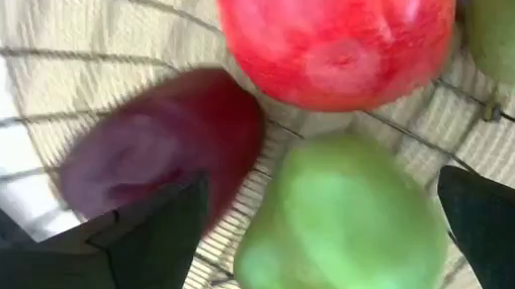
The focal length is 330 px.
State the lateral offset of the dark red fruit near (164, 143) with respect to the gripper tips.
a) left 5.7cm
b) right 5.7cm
a
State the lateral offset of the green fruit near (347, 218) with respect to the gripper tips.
Right 0.8cm
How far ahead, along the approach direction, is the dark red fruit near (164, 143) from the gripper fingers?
1.2cm
